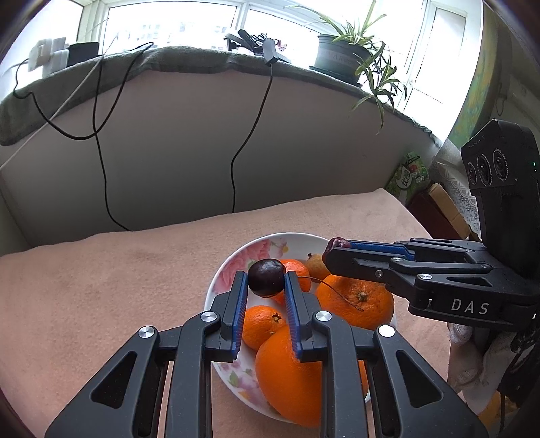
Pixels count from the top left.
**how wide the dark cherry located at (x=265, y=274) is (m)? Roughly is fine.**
0.02 m

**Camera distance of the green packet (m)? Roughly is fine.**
0.66 m

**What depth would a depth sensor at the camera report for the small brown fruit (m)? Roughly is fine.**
0.19 m

